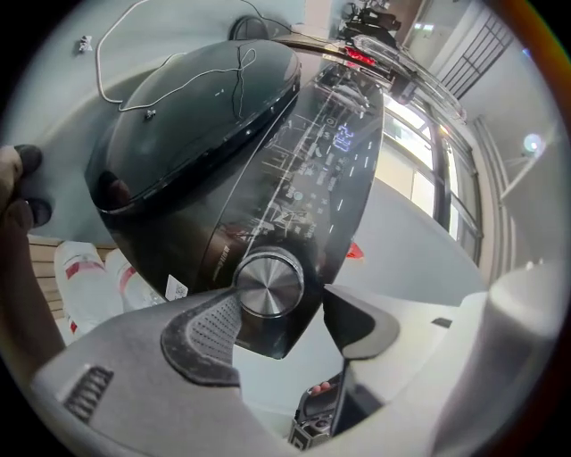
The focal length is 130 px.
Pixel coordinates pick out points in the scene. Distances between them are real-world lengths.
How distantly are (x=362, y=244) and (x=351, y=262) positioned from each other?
16.1 centimetres

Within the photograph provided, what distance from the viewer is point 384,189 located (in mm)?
925

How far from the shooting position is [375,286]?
834mm

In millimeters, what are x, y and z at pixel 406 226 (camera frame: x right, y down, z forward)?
(1022, 14, 888)

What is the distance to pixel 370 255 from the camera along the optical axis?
0.867 metres

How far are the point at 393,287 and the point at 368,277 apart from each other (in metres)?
0.274

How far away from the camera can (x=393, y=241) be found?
34.46 inches

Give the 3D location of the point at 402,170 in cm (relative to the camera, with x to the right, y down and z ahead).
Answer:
(153.0, -70.2, 131.6)

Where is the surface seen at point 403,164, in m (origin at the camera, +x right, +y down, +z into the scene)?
(1.580, -0.790, 1.327)

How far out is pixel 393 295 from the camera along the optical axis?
2.668 ft

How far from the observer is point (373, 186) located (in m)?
0.928

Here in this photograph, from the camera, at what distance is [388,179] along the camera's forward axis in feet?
4.202

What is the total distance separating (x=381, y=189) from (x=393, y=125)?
5.005 feet

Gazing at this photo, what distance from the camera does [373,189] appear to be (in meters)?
0.926

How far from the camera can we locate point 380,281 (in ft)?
2.744
